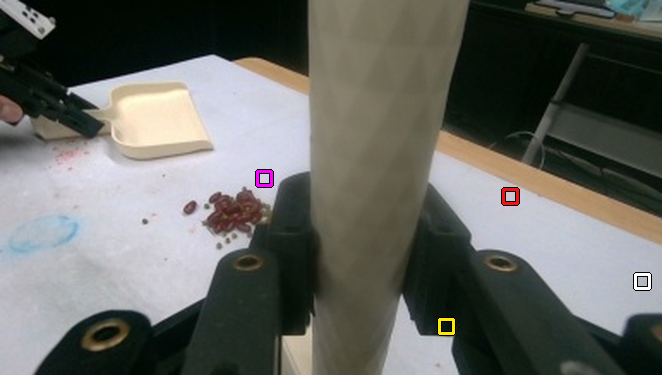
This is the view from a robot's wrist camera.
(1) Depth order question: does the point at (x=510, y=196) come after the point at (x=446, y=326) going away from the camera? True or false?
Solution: true
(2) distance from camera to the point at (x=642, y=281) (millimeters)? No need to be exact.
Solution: 328 millimeters
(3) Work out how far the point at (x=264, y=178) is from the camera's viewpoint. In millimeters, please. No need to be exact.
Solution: 397 millimeters
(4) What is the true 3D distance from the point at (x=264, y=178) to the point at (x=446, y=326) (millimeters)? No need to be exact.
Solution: 332 millimeters
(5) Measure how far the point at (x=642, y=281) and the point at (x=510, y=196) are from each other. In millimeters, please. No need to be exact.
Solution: 135 millimeters
